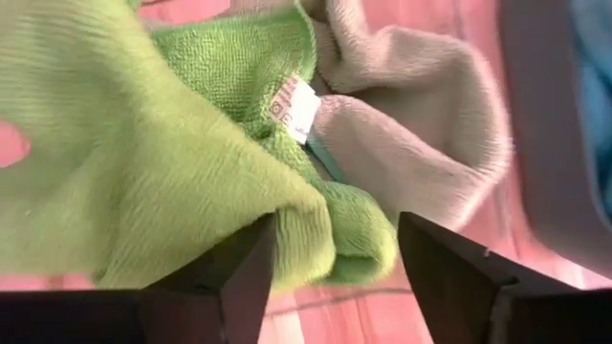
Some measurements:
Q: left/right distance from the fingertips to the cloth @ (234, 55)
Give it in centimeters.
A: 4.5 centimeters to the left
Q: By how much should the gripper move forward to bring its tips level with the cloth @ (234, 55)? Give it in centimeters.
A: 5.1 centimeters
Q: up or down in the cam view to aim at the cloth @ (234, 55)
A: up
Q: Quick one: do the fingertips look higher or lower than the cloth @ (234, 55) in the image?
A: lower
